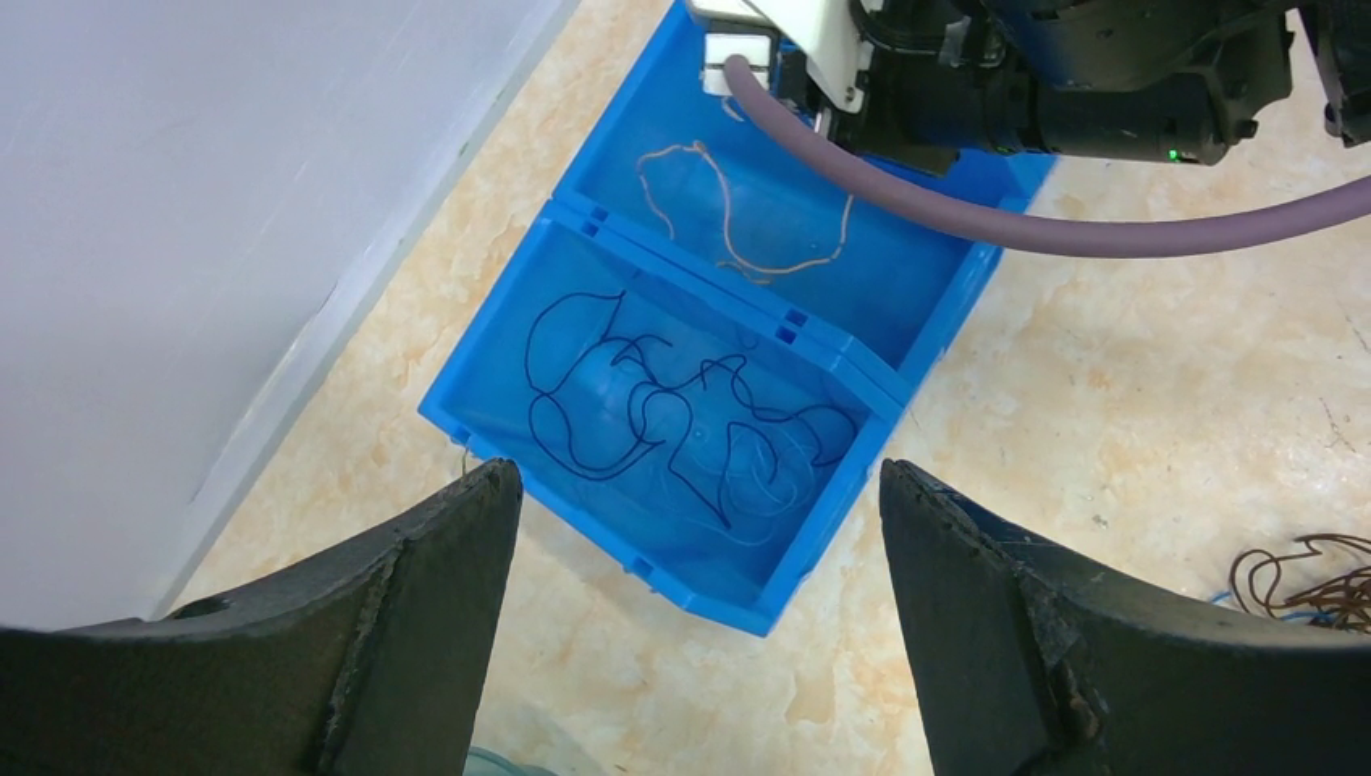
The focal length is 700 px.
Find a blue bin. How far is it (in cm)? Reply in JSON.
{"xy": [687, 395], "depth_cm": 48.7}
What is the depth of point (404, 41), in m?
0.52
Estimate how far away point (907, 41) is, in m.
0.24
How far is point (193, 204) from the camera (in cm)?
46.7
